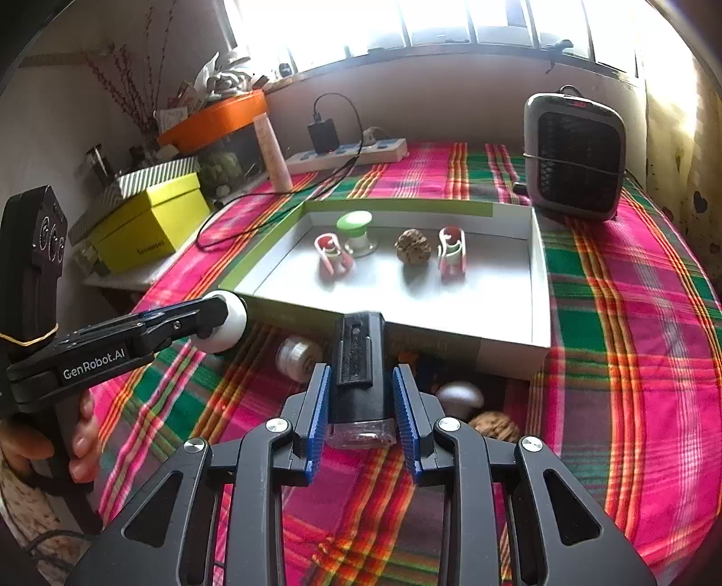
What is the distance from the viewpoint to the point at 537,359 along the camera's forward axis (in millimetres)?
121

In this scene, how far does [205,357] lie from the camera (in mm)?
216

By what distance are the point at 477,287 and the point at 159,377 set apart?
0.29 meters

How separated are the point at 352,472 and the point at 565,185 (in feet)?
1.02

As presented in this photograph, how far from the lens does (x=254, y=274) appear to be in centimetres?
25.0

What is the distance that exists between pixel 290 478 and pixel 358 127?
0.66m

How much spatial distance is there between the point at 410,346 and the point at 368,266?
0.11 meters

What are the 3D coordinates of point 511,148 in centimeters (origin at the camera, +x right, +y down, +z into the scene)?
(28.9, -29.0, 40.6)

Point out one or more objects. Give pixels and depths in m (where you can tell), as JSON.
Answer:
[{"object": "green-capped stand", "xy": [357, 232], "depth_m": 0.241}, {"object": "plaid cloth", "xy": [632, 316]}, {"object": "white mushroom", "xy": [460, 397], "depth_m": 0.123}, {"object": "walnut", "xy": [413, 246], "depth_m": 0.208}, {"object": "pink clip", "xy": [332, 255], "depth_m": 0.241}, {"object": "black clip-like gadget", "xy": [359, 361], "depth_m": 0.117}]

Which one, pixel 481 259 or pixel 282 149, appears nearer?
pixel 481 259

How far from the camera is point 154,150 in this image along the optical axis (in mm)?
556

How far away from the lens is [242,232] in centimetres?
35.5

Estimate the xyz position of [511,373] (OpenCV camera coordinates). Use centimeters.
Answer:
(8.6, 4.0, 13.7)

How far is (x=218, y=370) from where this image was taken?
0.20 metres

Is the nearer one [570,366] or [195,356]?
[570,366]

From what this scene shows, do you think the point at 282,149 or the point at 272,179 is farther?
the point at 282,149

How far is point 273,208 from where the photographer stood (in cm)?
40.1

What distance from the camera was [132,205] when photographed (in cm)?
34.2
